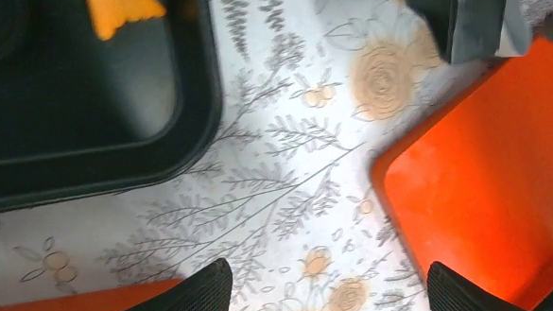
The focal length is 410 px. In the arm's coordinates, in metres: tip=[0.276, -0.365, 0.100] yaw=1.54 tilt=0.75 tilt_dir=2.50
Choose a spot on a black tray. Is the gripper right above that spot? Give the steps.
Black tray: at (71, 121)
Spot straight below the gripper: (254, 208)
Offset right in the image ≈ -0.081 m
Offset up in the image ≈ 0.051 m
Image right, in the arm's axes = (cos(yaw), sin(yaw)) = (cos(1.54), sin(1.54)) = (0.031, 1.000)
Image up, in the arm's axes = (-sin(yaw), cos(yaw)) = (-1.000, 0.031)
Move = offset right × image right + offset up × image up = -0.081 × (0.031, 1.000) + 0.051 × (-1.000, 0.031) = (-0.054, -0.079) m
Target = tip + move = (0.276, -0.365) + (-0.054, -0.079) = (0.222, -0.444) m
Length of the move = √((-0.054)² + (-0.079)²) = 0.096 m
Lined up (within 0.02 m)? 0.096 ≥ 0.02, so no
